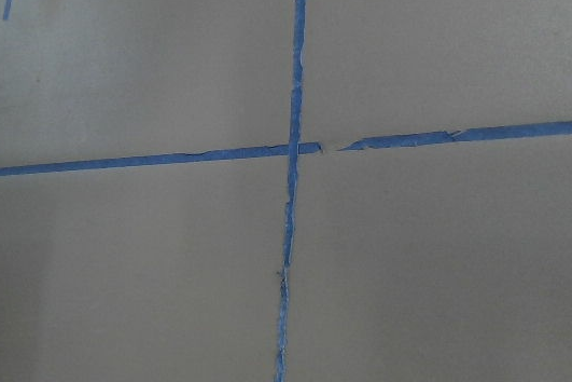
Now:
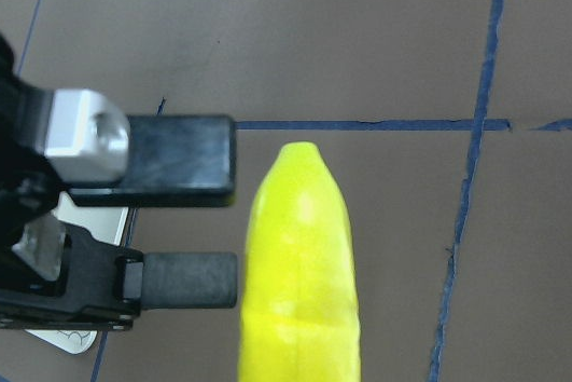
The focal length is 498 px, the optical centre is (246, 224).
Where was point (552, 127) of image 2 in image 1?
[356, 147]
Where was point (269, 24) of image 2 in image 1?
[89, 60]
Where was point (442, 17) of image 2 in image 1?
[252, 49]
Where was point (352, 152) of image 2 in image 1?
[181, 185]
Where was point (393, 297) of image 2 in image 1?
[233, 329]
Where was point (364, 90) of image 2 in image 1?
[187, 122]
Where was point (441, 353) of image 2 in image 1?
[283, 380]
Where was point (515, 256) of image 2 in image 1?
[338, 272]
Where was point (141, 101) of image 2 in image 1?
out of view
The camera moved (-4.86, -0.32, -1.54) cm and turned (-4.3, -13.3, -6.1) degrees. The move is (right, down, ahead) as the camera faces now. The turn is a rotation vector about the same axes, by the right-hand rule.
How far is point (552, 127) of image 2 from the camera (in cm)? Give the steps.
Match in image 1: (356, 147)
Lens distortion: small
Corrected for the turn = (356, 147) rotated by (4.3, 13.3, 6.1) degrees = (500, 120)
Disparity in x = 500 - 552 = -52 px
Pixels from centre = 500 - 246 = 254 px
Depth = (focal length * move right - pixels from centre * move ahead) / disparity = (498 * (-4.86) - 254 * (-1.54)) / (-52) = (-2420.28 - (-391.16)) / (-52) = -2029.12 / (-52) = 39.0 cm
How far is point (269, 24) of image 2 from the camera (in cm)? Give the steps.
Match in image 1: (89, 60)
Lens distortion: small
Corrected for the turn = (89, 60) rotated by (4.3, 13.3, 6.1) degrees = (226, 15)
Disparity in x = 226 - 269 = -43 px
Pixels from centre = 226 - 246 = -20 px
Depth = (focal length * move right - pixels from centre * move ahead) / disparity = (498 * (-4.86) - (-20) * (-1.54)) / (-43) = (-2420.28 - 30.8) / (-43) = -2451.08 / (-43) = 57.0 cm
